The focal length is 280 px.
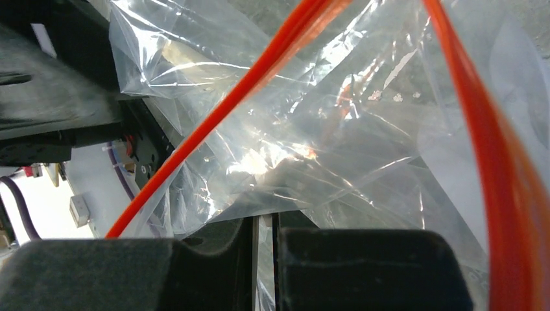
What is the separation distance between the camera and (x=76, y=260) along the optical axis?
0.105 ft

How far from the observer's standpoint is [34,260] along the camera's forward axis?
0.105ft

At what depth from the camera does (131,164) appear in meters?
0.392

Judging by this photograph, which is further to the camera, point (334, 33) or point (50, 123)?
point (334, 33)

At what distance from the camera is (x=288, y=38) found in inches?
6.67

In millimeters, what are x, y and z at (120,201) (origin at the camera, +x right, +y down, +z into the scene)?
(-269, 81, 472)

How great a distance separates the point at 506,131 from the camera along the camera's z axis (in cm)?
10.8

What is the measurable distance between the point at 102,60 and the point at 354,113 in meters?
0.157

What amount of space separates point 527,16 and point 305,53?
0.099 meters

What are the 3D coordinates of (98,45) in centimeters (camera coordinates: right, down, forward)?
(-11.1, -6.6, 17.0)

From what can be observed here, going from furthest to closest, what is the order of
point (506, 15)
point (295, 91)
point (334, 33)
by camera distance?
point (295, 91)
point (334, 33)
point (506, 15)

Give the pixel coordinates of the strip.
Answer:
(214,123)

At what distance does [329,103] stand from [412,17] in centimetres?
5.8

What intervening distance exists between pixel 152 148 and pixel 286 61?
0.680 feet

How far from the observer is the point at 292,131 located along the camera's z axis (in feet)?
0.588

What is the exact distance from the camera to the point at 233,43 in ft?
0.653

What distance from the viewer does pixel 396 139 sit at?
0.139 metres

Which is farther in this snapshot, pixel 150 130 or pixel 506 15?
pixel 150 130
